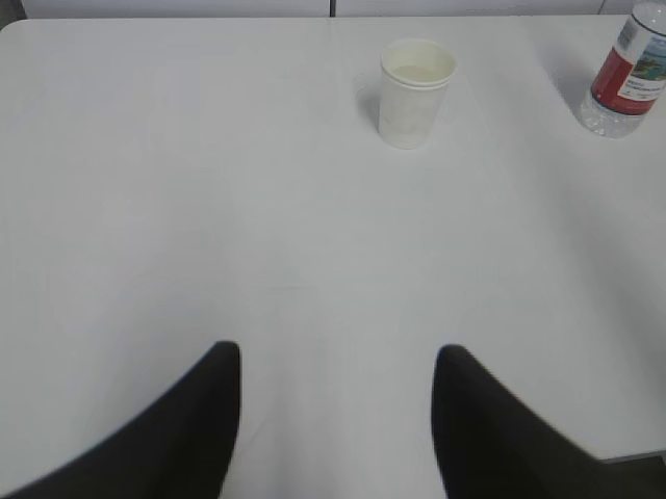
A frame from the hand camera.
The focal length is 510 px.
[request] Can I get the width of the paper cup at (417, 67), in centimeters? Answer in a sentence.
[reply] The real-world width of the paper cup at (417, 67) is close to 6 cm.
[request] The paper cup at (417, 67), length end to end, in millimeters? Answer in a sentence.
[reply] The object referred to as the paper cup at (417, 67) is roughly 102 mm long.
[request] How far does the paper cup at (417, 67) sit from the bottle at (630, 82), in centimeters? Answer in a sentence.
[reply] The distance from the bottle at (630, 82) to the paper cup at (417, 67) is 20 cm.
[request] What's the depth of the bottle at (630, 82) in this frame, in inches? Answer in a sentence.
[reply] The bottle at (630, 82) lies at roughly 19 in from the camera.
